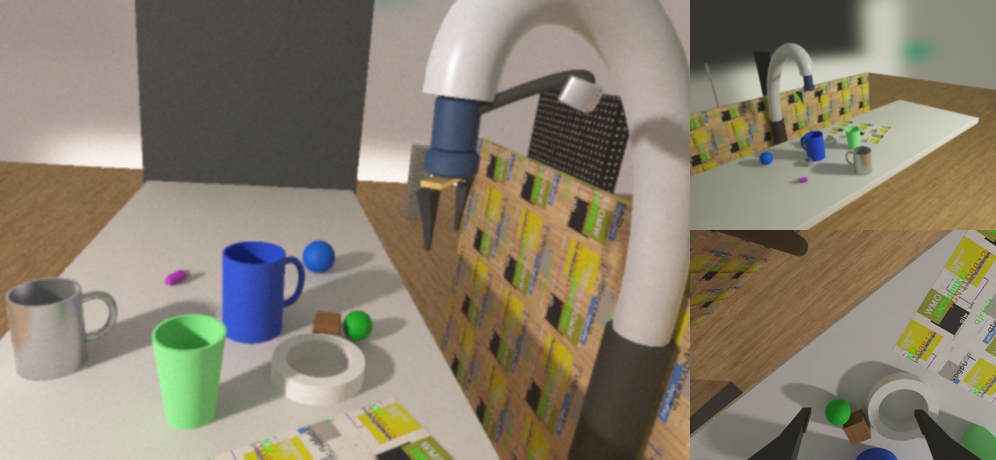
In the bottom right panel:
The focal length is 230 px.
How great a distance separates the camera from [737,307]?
1.210 m

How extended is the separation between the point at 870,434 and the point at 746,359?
1.103m

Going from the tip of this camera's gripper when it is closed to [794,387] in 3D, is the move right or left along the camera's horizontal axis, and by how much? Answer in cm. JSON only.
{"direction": "left", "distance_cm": 9.2}

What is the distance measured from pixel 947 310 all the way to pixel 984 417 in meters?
0.196

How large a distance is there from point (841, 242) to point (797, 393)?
36.10 inches

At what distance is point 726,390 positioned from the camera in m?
1.266

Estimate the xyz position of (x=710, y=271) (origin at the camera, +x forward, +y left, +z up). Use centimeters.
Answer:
(79.2, 44.5, 24.8)

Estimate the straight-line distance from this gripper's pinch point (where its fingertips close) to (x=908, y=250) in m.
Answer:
1.086

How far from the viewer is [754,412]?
388 mm

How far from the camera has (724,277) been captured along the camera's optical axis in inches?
36.52

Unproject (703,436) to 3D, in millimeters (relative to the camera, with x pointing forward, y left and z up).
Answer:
(407, 240, -158)

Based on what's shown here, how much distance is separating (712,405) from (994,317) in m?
1.221

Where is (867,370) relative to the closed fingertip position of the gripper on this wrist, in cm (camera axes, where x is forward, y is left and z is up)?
(18.3, -2.3, 1.0)

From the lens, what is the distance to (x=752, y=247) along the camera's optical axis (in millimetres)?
866

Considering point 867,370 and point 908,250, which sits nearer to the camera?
point 867,370

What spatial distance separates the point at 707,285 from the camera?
0.880 m

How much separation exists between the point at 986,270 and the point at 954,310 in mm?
65

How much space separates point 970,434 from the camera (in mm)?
365

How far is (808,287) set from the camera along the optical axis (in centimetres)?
116.3

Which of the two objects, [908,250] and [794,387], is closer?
[794,387]

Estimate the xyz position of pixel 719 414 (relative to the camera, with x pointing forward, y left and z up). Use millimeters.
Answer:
(393, 206, -116)

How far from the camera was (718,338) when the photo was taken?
1.267 metres
